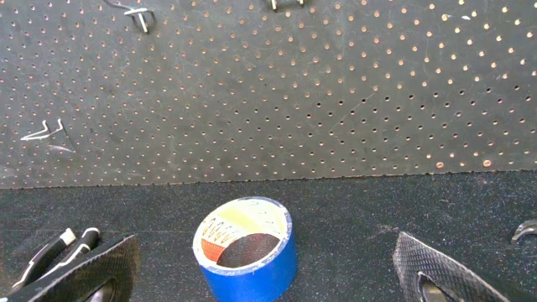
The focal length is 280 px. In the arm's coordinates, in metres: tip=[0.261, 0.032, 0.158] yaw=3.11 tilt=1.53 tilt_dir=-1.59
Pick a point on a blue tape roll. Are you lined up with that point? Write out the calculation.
Blue tape roll: pixel (256, 282)
Spot straight below the gripper: below the picture
Gap right in the picture ≈ -0.027 m
Gap up in the picture ≈ 0.061 m
Picture right, in the arm's axes = (cos(yaw), sin(yaw)) = (cos(3.11), sin(3.11)) = (-1.000, 0.032)
Picture up, in the arm's axes = (-sin(yaw), cos(yaw)) = (-0.032, -1.000)
Move = gap right × picture right + gap up × picture up = -0.027 × (-1.000, 0.032) + 0.061 × (-0.032, -1.000) = (0.025, -0.062) m
Goal = tip + move = (0.261, 0.032) + (0.025, -0.062) = (0.286, -0.030) m
Distance to move = √(0.025² + (-0.062)²) = 0.067 m
Lined up (within 0.02 m)? 0.067 ≥ 0.02, so no
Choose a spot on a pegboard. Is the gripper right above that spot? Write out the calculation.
Pegboard: pixel (349, 87)
Spot straight below the gripper: below the picture
Gap right in the picture ≈ 0.085 m
Gap up in the picture ≈ 0.238 m
Picture right, in the arm's axes = (cos(yaw), sin(yaw)) = (cos(3.11), sin(3.11)) = (-1.000, 0.032)
Picture up, in the arm's axes = (-sin(yaw), cos(yaw)) = (-0.032, -1.000)
Move = gap right × picture right + gap up × picture up = 0.085 × (-1.000, 0.032) + 0.238 × (-0.032, -1.000) = (-0.093, -0.235) m
Goal = tip + move = (0.261, 0.032) + (-0.093, -0.235) = (0.168, -0.203) m
Distance to move = √((-0.093)² + (-0.235)²) = 0.253 m
Lined up (within 0.02 m)? 0.253 ≥ 0.02, so no
